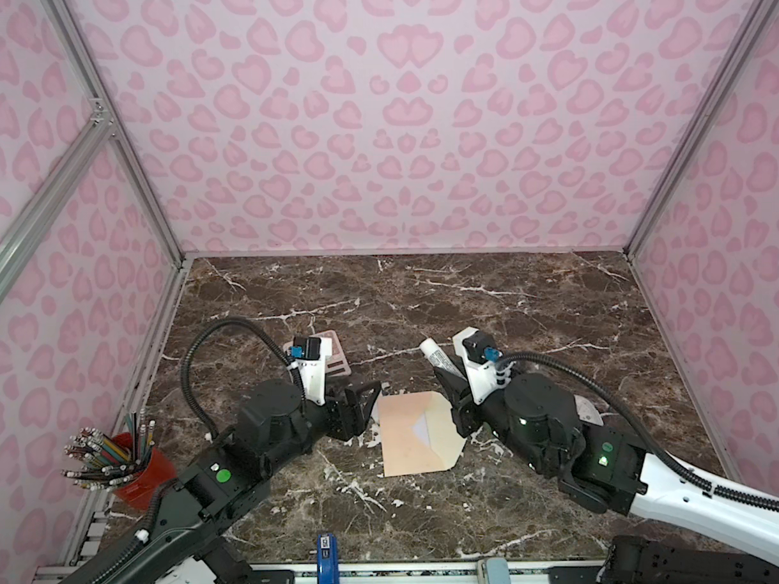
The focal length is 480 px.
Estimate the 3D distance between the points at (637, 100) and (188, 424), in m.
1.107
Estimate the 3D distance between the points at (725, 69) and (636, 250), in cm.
46.9
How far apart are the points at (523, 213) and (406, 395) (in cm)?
54.3
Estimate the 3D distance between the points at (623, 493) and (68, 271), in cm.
93.8
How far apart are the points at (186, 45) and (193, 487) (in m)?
0.770
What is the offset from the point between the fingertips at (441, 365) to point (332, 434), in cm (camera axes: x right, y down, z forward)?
-15.7, 8.7, -5.0
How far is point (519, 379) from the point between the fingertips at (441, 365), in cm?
18.7
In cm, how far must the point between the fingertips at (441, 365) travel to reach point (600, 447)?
24.6
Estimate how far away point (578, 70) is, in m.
0.922
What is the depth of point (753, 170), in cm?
88.1
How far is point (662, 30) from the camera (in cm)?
86.6
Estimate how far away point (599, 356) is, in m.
1.034
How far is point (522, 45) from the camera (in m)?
0.891
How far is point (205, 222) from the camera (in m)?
1.198
